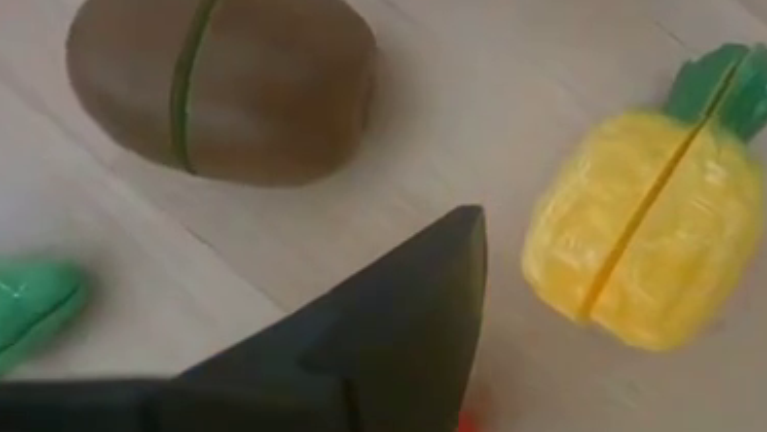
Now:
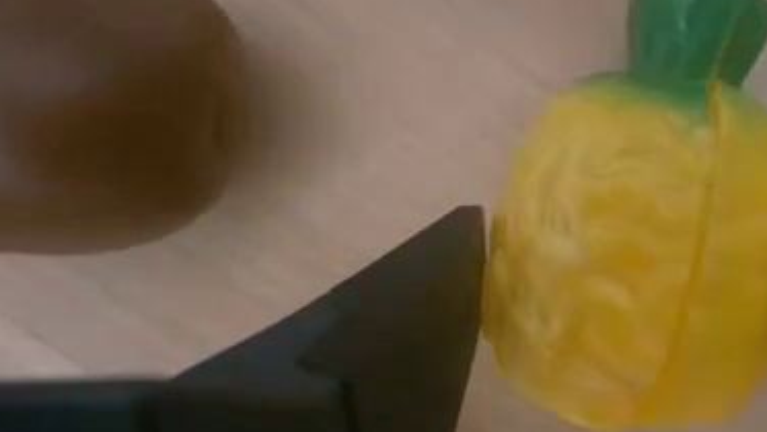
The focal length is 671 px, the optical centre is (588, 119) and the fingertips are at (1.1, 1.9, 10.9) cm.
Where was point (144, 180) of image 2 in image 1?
[319, 142]
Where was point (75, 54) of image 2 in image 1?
[290, 59]
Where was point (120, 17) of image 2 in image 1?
[318, 35]
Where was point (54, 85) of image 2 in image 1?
[277, 77]
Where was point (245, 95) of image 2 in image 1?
[377, 90]
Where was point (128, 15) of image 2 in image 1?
[322, 34]
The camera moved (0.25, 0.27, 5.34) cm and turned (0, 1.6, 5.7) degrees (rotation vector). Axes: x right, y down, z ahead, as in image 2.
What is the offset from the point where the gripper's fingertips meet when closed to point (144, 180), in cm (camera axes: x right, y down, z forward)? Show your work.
Same point in image 1: (319, 142)
Lens distortion: small
With the camera's turn undone = (319, 142) rotated by (0, -1.6, -5.7) degrees = (301, 170)
Shift in x = 301 − 144 = 157 px
Pixels from centre = 301 − 588 = -287 px
Depth = (focal length × move right − pixels from centre × move ahead) / shift = (671 × 0.25 − (-287) × 5.34) / 157 = (167.75 − (-1532.58)) / 157 = 1700.33 / 157 = 10.8 cm
Right of the camera = (x − centre x) × depth / focal length = (144 − 588) × 10.8 / 671 = -7.1 cm
Down from the camera = (y − centre y) × depth / focal length = (180 − 119) × 10.8 / 671 = 1.0 cm
From the fingertips = (right, down, depth) − fingertips = (-7.1, 1.0, 10.8) − (1.1, 1.9, 10.9) = (-8.2, -0.9, -0.1) cm
Would closing now pinch that exact spot? no
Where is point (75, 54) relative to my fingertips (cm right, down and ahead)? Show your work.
Same point in image 1: (290, 59)
Lens distortion: small
With the camera's turn undone = (290, 59) rotated by (0, -1.6, -5.7) degrees = (263, 89)
Shift in x = 263 − 75 = 188 px
Pixels from centre = 263 − 588 = -325 px
Depth = (focal length × move right − pixels from centre × move ahead) / shift = (671 × 0.25 − (-325) × 5.34) / 188 = (167.75 − (-1735.5)) / 188 = 1903.25 / 188 = 10.1 cm
Right of the camera = (x − centre x) × depth / focal length = (75 − 588) × 10.1 / 671 = -7.7 cm
Down from the camera = (y − centre y) × depth / focal length = (54 − 119) × 10.1 / 671 = -1.0 cm
From the fingertips = (right, down, depth) − fingertips = (-7.7, -1.0, 10.1) − (1.1, 1.9, 10.9) = (-8.8, -2.9, -0.8) cm
Would closing now pinch that exact spot? no
